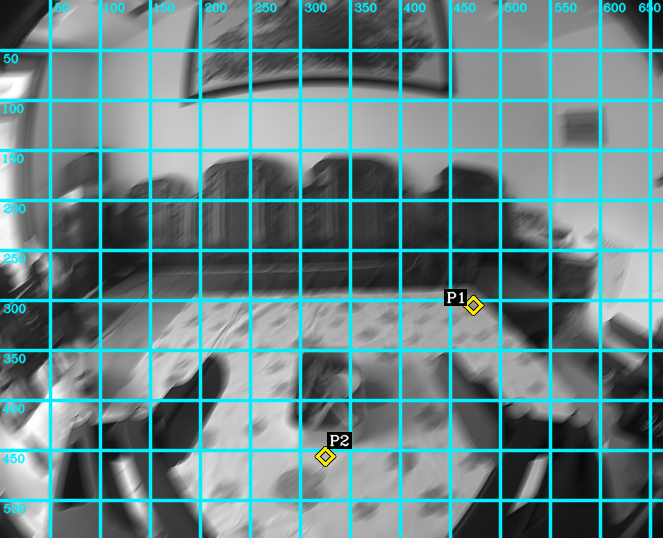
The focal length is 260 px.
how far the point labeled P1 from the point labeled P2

I'd say 0.722 m.

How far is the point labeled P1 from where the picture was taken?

It's 0.822 m away.

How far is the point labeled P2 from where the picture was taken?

0.349 m from the camera.

